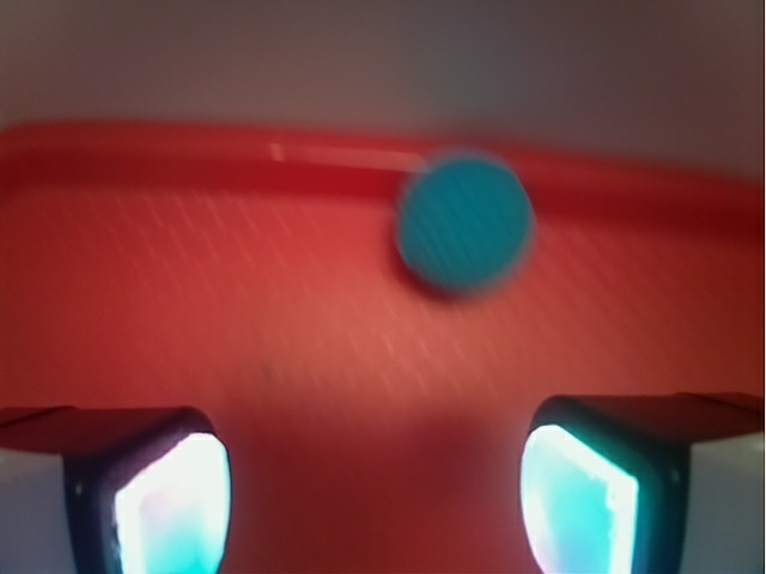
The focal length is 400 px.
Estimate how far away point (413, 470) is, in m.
0.132
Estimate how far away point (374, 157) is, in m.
0.147
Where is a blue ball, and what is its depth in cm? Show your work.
Pixel: (464, 223)
Edges: (396, 223), (534, 223)
Size in pixels = 534 - 396 = 138 px
True size: about 4.6 cm
Depth = focal length * true size / size in pixels = 400 * 4.6 / 138 = 13.3 cm
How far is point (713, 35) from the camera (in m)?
0.180
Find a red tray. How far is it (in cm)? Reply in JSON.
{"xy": [239, 299], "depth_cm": 13.9}
